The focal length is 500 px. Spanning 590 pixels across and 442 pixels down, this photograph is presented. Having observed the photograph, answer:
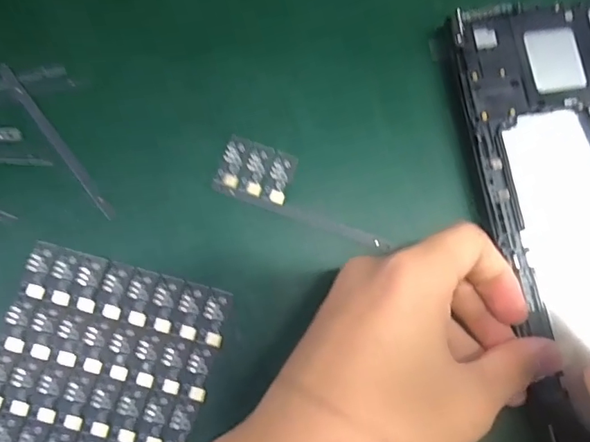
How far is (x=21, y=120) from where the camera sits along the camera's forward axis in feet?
0.82

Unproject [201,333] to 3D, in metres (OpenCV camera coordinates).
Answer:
(-0.043, 0.052, 0.230)

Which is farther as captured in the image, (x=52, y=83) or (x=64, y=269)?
(x=52, y=83)

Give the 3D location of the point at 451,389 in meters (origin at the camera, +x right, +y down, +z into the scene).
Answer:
(0.055, 0.059, 0.172)

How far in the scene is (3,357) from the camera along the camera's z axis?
223 millimetres

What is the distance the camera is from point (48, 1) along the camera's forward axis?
0.892ft

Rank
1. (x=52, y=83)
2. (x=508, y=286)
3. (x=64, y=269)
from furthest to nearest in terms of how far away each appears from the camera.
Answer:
(x=52, y=83) → (x=64, y=269) → (x=508, y=286)

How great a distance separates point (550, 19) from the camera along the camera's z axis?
263 millimetres

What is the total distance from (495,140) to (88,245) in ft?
0.66

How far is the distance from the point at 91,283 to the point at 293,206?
0.334 ft

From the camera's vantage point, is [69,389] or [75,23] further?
[75,23]

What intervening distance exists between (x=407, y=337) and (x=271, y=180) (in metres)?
0.11

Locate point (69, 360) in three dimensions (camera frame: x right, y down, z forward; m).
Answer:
(-0.102, 0.063, 0.225)

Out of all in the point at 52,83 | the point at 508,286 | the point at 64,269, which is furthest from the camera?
the point at 52,83

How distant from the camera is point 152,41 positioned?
10.84 inches

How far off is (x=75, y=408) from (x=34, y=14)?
200 mm

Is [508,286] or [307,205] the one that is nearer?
[508,286]

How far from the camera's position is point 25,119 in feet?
0.82

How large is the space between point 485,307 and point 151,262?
156 mm

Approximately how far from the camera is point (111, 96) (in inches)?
10.29

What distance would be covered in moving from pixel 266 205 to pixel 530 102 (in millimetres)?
142

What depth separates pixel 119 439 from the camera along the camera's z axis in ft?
0.71

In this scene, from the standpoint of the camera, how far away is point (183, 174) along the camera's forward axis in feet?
0.82
